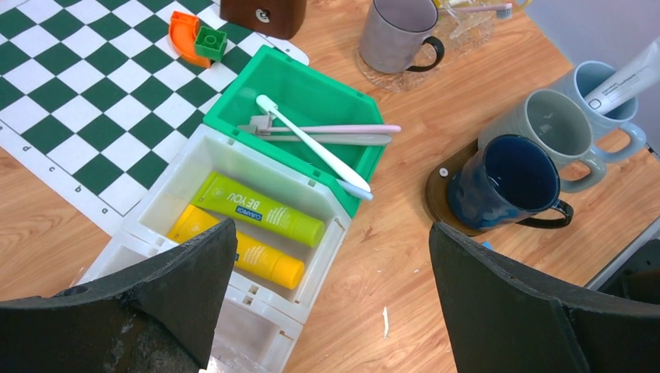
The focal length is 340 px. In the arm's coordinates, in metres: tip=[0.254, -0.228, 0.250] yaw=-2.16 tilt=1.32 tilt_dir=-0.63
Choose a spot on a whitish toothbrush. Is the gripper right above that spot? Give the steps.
Whitish toothbrush: at (267, 105)
Spot straight below the gripper: (296, 288)
Gap right in the picture ≈ -0.048 m
Gap up in the picture ≈ 0.214 m
Picture right, in the arm's axes = (cos(yaw), sin(yaw)) = (cos(-2.16), sin(-2.16)) = (-0.556, -0.831)
Picture up, in the arm's axes = (-sin(yaw), cos(yaw)) = (0.831, -0.556)
Move = gap right × picture right + gap up × picture up = -0.048 × (-0.556, -0.831) + 0.214 × (0.831, -0.556) = (0.205, -0.079) m
New position = tip + move = (0.254, -0.228) + (0.205, -0.079) = (0.459, -0.307) m
Distance to move = √(0.205² + (-0.079)²) = 0.220 m
Lined up (within 0.02 m)? 0.220 ≥ 0.02, so no
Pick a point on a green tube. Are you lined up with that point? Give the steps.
Green tube: at (223, 196)
Spot straight below the gripper: (296, 288)
Gap right in the picture ≈ -0.084 m
Gap up in the picture ≈ 0.097 m
Picture right, in the arm's axes = (cos(yaw), sin(yaw)) = (cos(-2.16), sin(-2.16)) = (-0.556, -0.831)
Picture up, in the arm's axes = (-sin(yaw), cos(yaw)) = (0.831, -0.556)
Move = gap right × picture right + gap up × picture up = -0.084 × (-0.556, -0.831) + 0.097 × (0.831, -0.556) = (0.127, 0.016) m
New position = tip + move = (0.254, -0.228) + (0.127, 0.016) = (0.381, -0.212) m
Distance to move = √(0.127² + 0.016²) = 0.128 m
Lined up (within 0.02 m)? 0.128 ≥ 0.02, so no
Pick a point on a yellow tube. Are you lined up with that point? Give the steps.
Yellow tube: at (262, 259)
Spot straight below the gripper: (296, 288)
Gap right in the picture ≈ -0.034 m
Gap up in the picture ≈ 0.024 m
Picture right, in the arm's axes = (cos(yaw), sin(yaw)) = (cos(-2.16), sin(-2.16)) = (-0.556, -0.831)
Picture up, in the arm's axes = (-sin(yaw), cos(yaw)) = (0.831, -0.556)
Move = gap right × picture right + gap up × picture up = -0.034 × (-0.556, -0.831) + 0.024 × (0.831, -0.556) = (0.039, 0.015) m
New position = tip + move = (0.254, -0.228) + (0.039, 0.015) = (0.293, -0.213) m
Distance to move = √(0.039² + 0.015²) = 0.042 m
Lined up (within 0.02 m)? 0.042 ≥ 0.02, so no
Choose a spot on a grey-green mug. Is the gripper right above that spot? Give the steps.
Grey-green mug: at (546, 118)
Spot straight below the gripper: (296, 288)
Gap right in the picture ≈ 0.298 m
Gap up in the picture ≈ 0.211 m
Picture right, in the arm's axes = (cos(yaw), sin(yaw)) = (cos(-2.16), sin(-2.16)) = (-0.556, -0.831)
Picture up, in the arm's axes = (-sin(yaw), cos(yaw)) = (0.831, -0.556)
Move = gap right × picture right + gap up × picture up = 0.298 × (-0.556, -0.831) + 0.211 × (0.831, -0.556) = (0.010, -0.365) m
New position = tip + move = (0.254, -0.228) + (0.010, -0.365) = (0.264, -0.593) m
Distance to move = √(0.010² + (-0.365)²) = 0.365 m
Lined up (within 0.02 m)? 0.365 ≥ 0.02, so no
